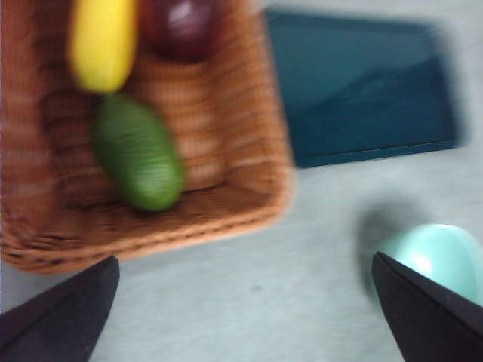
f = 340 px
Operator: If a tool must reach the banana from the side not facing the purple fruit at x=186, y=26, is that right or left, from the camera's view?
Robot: left
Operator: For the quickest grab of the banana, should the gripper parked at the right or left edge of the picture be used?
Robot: left
